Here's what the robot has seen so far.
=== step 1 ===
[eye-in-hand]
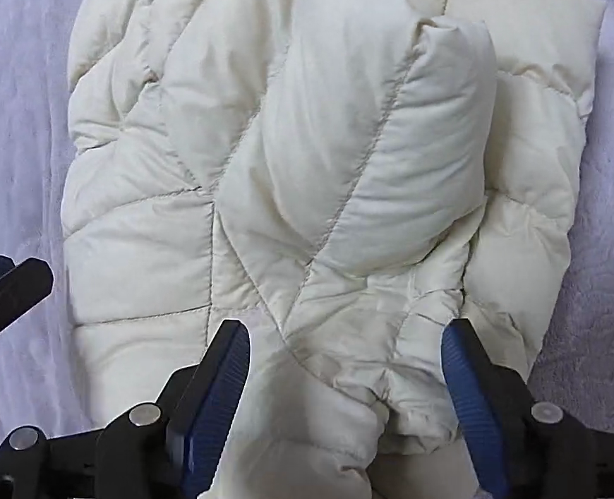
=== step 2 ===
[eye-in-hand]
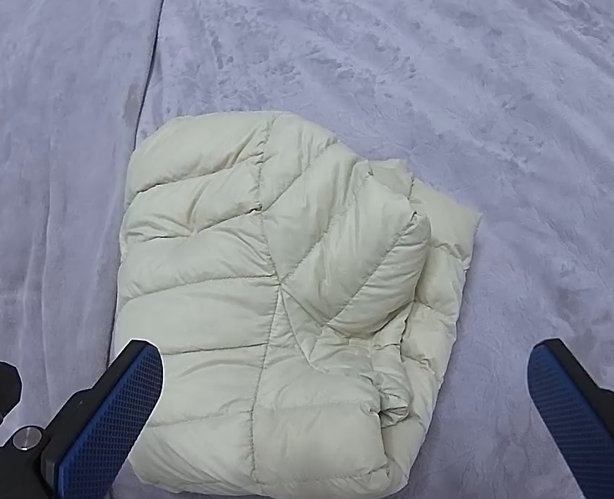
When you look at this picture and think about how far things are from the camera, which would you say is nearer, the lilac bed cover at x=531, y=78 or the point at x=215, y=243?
The point at x=215, y=243

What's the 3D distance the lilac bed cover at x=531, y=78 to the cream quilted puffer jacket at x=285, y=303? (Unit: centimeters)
Approx. 36.0 cm

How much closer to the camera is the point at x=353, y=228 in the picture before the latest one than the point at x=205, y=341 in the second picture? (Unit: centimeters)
13.1 cm

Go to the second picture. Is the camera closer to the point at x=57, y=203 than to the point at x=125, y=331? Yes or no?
No

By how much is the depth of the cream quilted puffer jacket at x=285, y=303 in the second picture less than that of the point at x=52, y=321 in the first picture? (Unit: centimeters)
7.7 cm

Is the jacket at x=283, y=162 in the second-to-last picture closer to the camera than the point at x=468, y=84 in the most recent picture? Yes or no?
Yes

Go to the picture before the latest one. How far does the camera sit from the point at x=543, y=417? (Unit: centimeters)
Approx. 7.0 cm

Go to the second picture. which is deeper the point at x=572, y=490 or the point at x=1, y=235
The point at x=1, y=235

